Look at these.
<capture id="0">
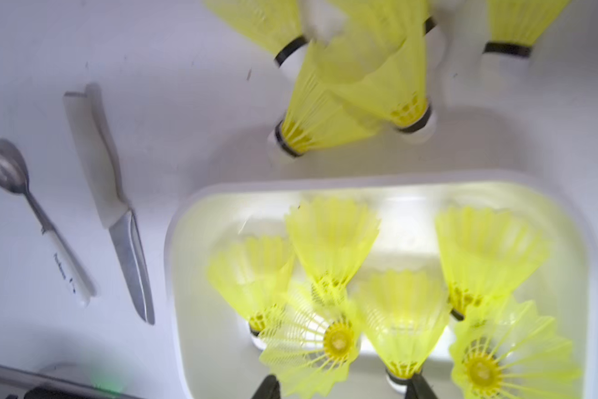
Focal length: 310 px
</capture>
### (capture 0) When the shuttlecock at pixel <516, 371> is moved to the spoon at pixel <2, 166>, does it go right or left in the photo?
left

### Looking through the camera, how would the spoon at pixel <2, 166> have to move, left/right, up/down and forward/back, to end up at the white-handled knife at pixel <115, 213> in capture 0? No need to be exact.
12 centimeters to the right, 4 centimeters down, 2 centimeters back

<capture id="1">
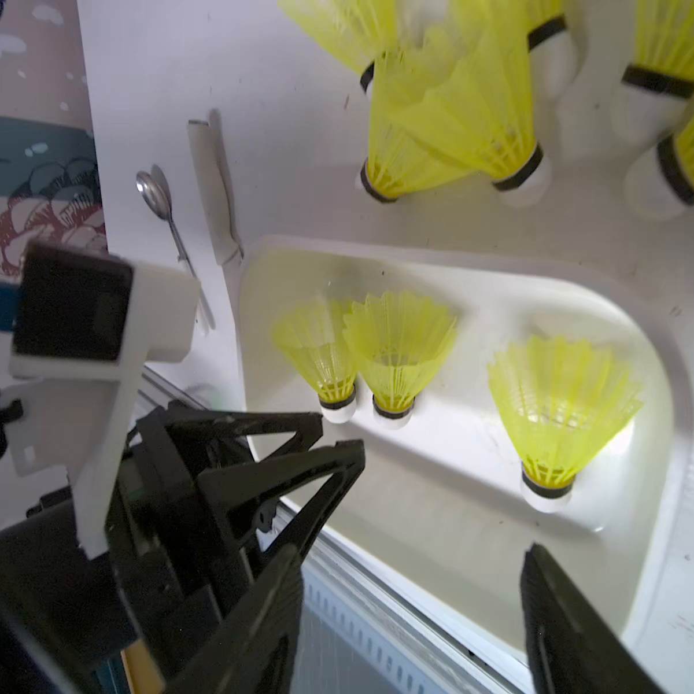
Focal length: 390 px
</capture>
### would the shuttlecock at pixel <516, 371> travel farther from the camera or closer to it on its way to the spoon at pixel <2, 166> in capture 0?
farther

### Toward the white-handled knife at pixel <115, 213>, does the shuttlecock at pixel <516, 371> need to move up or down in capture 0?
up

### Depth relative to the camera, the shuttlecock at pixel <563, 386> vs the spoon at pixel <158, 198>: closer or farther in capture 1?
closer

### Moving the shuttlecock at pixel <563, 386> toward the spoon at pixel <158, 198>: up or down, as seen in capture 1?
up

